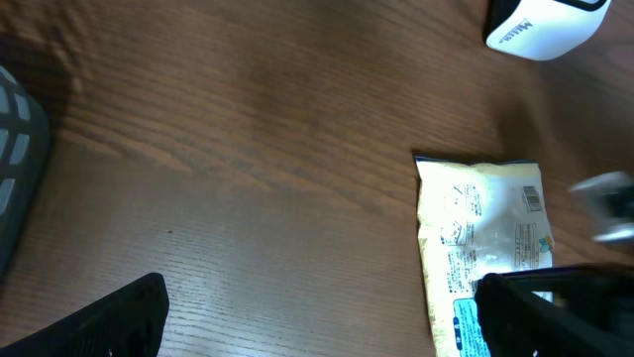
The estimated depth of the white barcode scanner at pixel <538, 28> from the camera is 30.3 centimetres.
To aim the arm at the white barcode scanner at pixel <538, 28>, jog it 20.8 centimetres right and 6.8 centimetres up.
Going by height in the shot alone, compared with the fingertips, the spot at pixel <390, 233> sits higher.
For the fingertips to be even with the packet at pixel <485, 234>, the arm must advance 17.6 centimetres.
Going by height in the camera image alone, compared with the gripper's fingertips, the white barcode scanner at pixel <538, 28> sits higher.
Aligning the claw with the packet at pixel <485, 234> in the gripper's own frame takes 15.6 centimetres right and 10.6 centimetres down.
